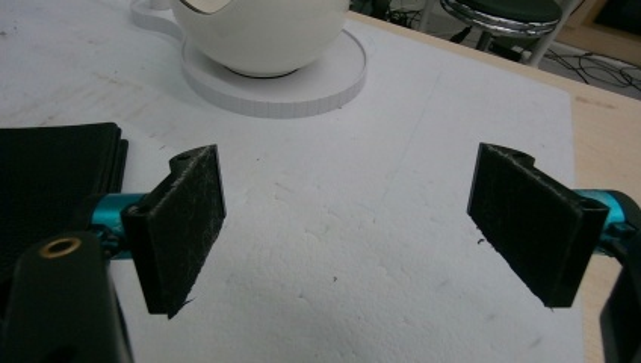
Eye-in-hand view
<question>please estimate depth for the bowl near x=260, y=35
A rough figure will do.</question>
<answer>It's about 21 centimeters away.</answer>
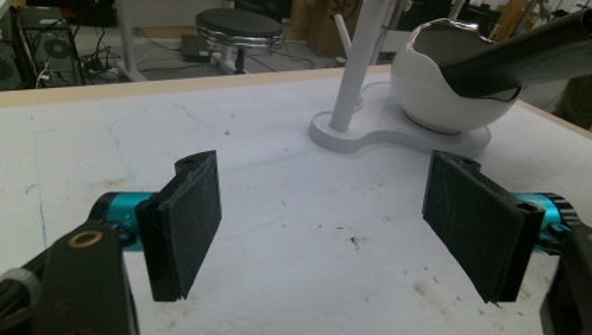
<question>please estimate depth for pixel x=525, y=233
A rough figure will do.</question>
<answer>It's about 7 centimeters away.</answer>
